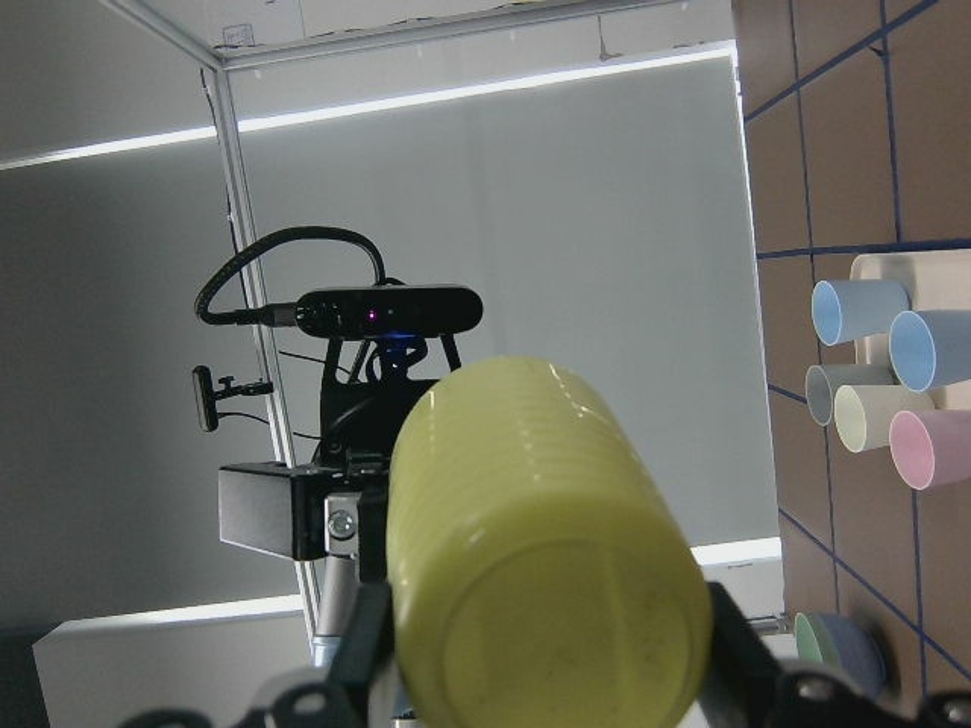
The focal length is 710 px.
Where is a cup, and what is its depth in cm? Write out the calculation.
Pixel: (851, 310)
Edges: (860, 281), (861, 337)
Size in the image = √((861 - 860)² + (337 - 281)²) = 56 px
True size ≈ 6.4 cm
Depth = focal length × true size / size in the image = 710 × 6.4 / 56 = 81.1 cm
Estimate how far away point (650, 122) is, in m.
2.104
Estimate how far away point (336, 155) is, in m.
2.188
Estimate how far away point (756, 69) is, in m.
1.143
